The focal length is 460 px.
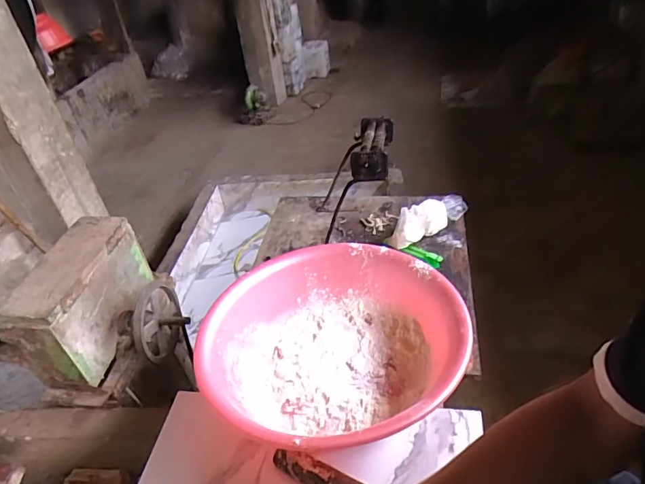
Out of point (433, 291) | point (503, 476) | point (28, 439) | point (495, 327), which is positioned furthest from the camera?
point (495, 327)

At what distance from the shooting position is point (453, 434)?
67.1 cm

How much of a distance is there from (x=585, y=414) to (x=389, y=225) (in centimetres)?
72.7

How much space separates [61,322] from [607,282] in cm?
207.0

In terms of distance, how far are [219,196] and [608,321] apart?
6.541 feet

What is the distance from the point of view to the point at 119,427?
1003 millimetres

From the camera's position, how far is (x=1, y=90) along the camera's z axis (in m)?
1.531

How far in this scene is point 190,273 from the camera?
224.8 centimetres

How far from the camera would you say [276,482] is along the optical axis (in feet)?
2.128

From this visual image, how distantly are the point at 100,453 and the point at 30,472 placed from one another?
0.736 ft

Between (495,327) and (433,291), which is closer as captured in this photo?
(433,291)

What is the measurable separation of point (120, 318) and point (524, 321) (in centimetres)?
155.0

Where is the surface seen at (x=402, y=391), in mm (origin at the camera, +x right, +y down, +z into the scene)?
(127, 238, 733)

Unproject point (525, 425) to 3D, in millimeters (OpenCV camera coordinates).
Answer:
(179, 162, 409)

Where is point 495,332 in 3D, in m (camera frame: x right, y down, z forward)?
(0.702, 0.369, 1.878)

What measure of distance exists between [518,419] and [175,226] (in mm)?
2588

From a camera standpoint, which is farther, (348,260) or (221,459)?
(348,260)

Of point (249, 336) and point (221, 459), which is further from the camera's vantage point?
point (249, 336)

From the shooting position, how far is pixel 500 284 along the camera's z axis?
2066 mm

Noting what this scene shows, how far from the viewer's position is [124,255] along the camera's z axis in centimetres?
115.8

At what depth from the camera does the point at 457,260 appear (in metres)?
0.967

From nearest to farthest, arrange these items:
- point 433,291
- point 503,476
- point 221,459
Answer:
point 503,476
point 221,459
point 433,291

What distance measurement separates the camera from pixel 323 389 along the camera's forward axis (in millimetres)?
747
